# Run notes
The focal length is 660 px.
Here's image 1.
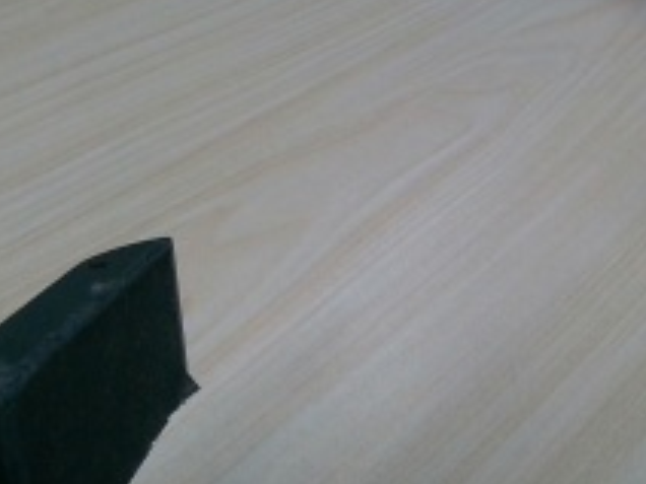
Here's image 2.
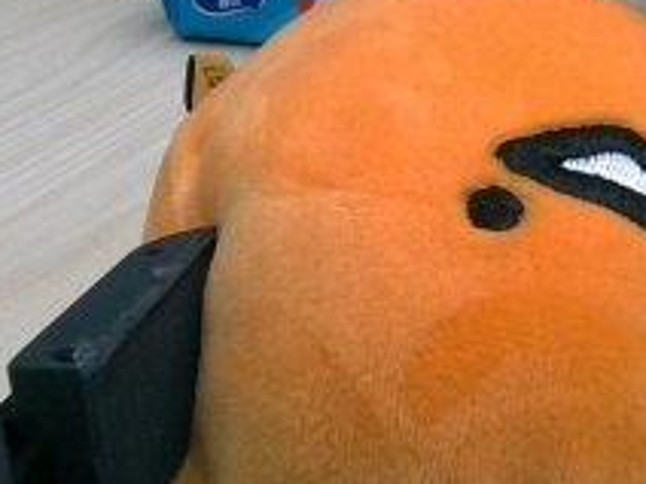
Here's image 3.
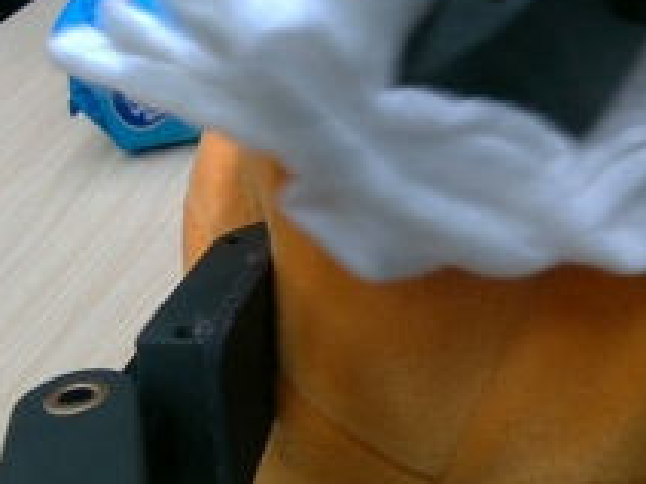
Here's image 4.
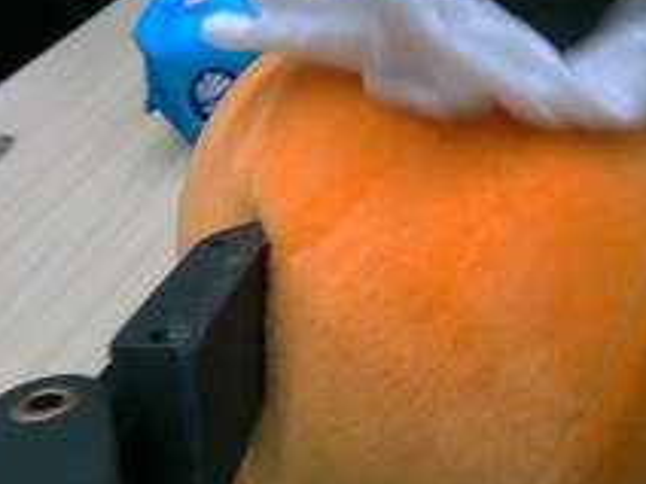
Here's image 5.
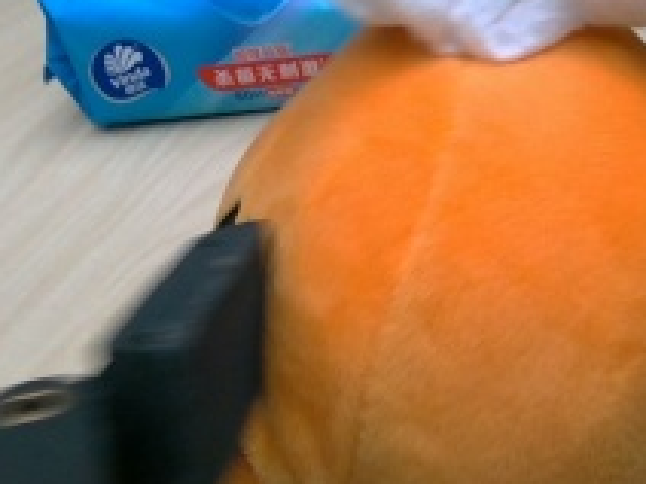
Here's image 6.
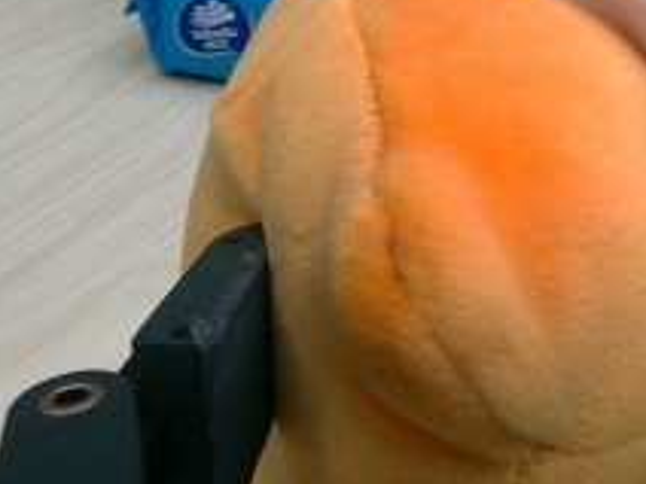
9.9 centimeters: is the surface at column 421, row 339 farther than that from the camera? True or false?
False.
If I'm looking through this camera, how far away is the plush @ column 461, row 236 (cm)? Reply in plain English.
6.7 centimeters or so.
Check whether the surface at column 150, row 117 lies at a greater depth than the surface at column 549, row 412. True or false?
True.
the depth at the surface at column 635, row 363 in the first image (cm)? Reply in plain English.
Looks like 16.0 centimeters.
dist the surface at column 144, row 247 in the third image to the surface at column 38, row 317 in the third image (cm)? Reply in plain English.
I get 4.8 centimeters.
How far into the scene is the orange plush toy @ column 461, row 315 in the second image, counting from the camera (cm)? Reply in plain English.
About 7.0 centimeters from the camera.
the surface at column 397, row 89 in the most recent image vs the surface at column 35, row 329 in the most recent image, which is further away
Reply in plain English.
I'd go with the surface at column 35, row 329 in the most recent image.
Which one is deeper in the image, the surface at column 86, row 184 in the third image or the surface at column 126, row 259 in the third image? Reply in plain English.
It's the surface at column 86, row 184 in the third image.
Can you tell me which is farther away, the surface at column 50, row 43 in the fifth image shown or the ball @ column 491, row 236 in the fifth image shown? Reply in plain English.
That would be the surface at column 50, row 43 in the fifth image shown.
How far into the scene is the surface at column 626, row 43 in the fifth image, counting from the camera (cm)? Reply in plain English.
I'd say 9.6 centimeters.
